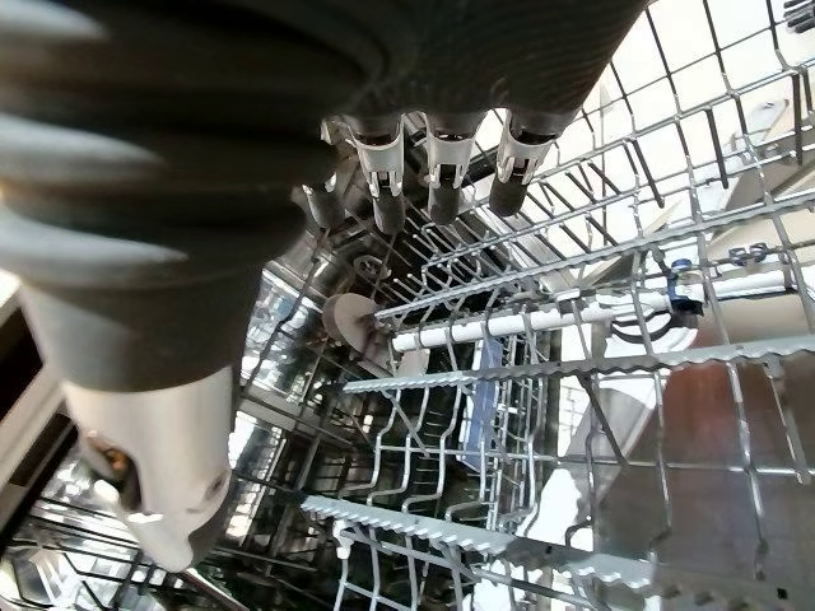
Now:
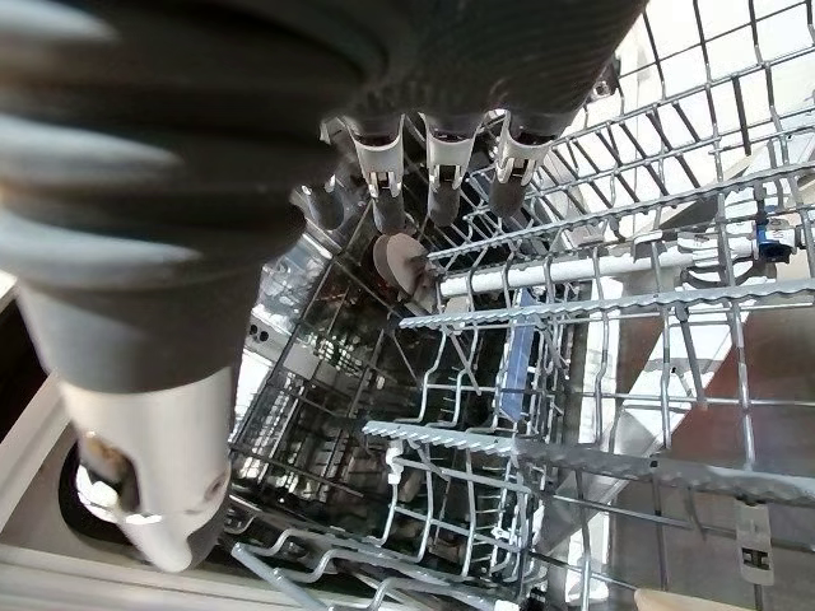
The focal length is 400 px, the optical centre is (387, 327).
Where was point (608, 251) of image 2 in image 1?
[537, 307]
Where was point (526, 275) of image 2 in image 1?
[468, 330]
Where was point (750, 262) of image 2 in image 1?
[668, 315]
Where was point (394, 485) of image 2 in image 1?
[343, 559]
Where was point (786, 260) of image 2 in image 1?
[700, 312]
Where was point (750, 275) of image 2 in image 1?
[671, 326]
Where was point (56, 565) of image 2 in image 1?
out of view
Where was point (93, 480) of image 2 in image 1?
on the gripper
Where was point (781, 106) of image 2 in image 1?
[698, 153]
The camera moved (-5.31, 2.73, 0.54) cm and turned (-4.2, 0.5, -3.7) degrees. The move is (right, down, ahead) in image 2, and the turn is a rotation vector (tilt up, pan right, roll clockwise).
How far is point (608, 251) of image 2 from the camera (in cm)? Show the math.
Match in image 1: (537, 307)
Lens distortion: small
Corrected for the turn = (537, 307) rotated by (4.2, -0.5, 3.7) degrees = (536, 287)
Disparity in x = 536 - 608 = -72 px
Pixels from centre = 536 - 387 = 149 px
Depth = (focal length * move right - pixels from centre * move ahead) / disparity = (400 * (-5.31) - 149 * 0.54) / (-72) = (-2124 - 80.46) / (-72) = -2204.46 / (-72) = 30.6 cm
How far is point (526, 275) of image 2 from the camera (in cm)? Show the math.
Match in image 1: (468, 330)
Lens distortion: small
Corrected for the turn = (468, 330) rotated by (4.2, -0.5, 3.7) degrees = (465, 306)
Disparity in x = 465 - 526 = -61 px
Pixels from centre = 465 - 387 = 78 px
Depth = (focal length * move right - pixels from centre * move ahead) / disparity = (400 * (-5.31) - 78 * 0.54) / (-61) = (-2124 - 42.12) / (-61) = -2166.12 / (-61) = 35.5 cm
